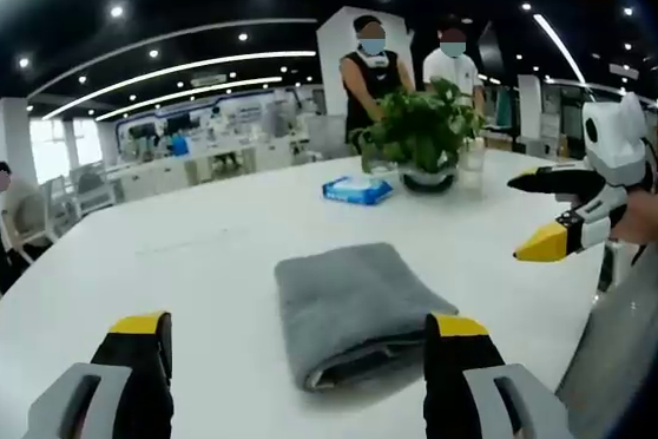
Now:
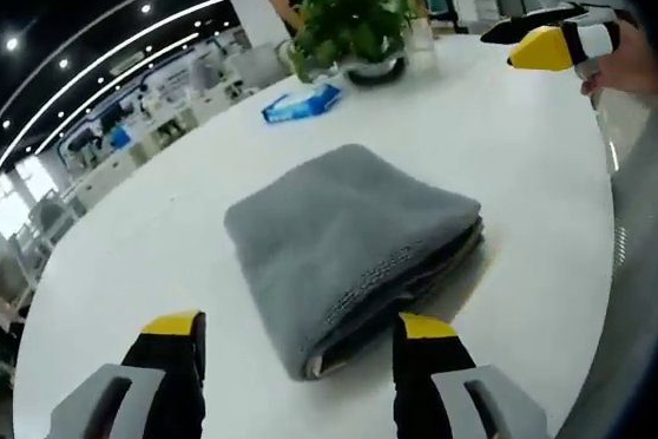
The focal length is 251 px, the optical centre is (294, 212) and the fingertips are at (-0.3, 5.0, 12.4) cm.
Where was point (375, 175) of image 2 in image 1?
[395, 271]
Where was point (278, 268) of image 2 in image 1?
[311, 313]
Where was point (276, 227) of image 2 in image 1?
[317, 285]
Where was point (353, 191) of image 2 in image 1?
[377, 278]
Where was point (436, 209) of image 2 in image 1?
[429, 306]
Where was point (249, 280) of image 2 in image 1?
[283, 315]
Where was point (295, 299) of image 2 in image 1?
[316, 335]
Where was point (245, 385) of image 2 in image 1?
[255, 385]
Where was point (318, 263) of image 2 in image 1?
[340, 316]
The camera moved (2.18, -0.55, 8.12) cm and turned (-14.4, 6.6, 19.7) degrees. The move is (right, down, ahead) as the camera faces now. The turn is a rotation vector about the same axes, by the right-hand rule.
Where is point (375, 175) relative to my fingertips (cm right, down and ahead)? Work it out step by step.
Same point in image 1: (395, 271)
Lens distortion: too large to triangulate
Depth by eye ≈ 21.6 cm
Right of the camera ≈ 7.3 cm
Down from the camera ≈ -3.3 cm
Offset = (right, down, depth) − fingertips = (7.3, -3.3, 21.6) − (-0.3, 5.0, 12.4) = (7.6, -8.3, 9.2) cm
Would closing now pinch that exact spot? no
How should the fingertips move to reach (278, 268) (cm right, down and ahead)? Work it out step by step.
Same point in image 1: (311, 313)
Lens distortion: too large to triangulate
Depth by eye ≈ 17.3 cm
Right of the camera = (x − centre x) × depth / focal length = (278 − 294) × 17.3 / 251 = -1.1 cm
Down from the camera = (y − centre y) × depth / focal length = (268 − 212) × 17.3 / 251 = 3.9 cm
Offset = (right, down, depth) − fingertips = (-1.1, 3.9, 17.3) − (-0.3, 5.0, 12.4) = (-0.8, -1.1, 4.9) cm
Would closing now pinch that exact spot? no
